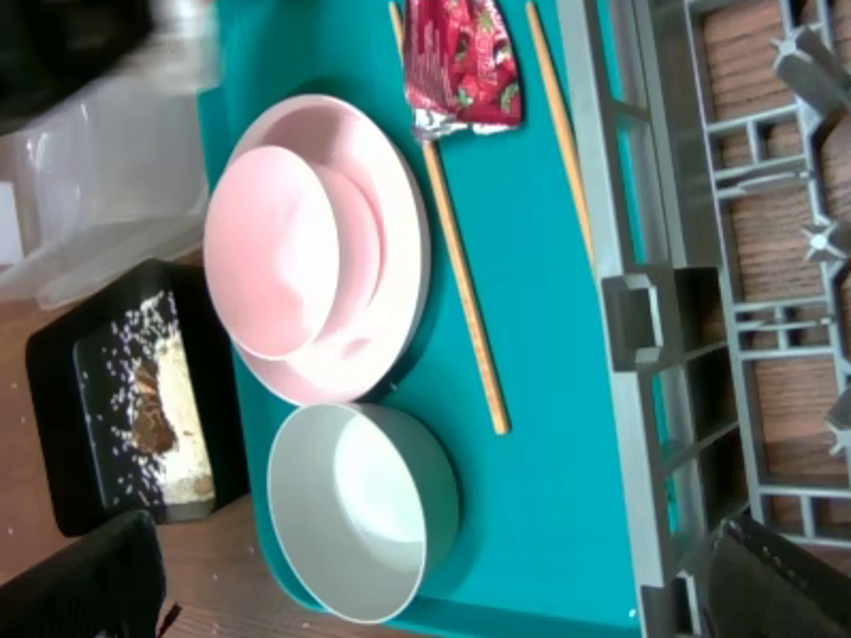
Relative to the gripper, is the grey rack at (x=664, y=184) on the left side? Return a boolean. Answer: false
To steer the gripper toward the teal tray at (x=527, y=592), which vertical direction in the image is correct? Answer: down
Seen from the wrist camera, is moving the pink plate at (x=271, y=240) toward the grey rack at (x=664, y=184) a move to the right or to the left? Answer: right
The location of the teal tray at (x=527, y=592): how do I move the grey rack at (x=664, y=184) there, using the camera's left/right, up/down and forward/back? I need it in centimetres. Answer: left by 3.2 cm, then down by 19.2 cm, then forward by 11.6 cm
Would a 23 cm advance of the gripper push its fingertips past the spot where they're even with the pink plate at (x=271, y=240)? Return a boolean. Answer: false
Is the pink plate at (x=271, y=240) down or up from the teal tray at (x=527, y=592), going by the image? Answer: up
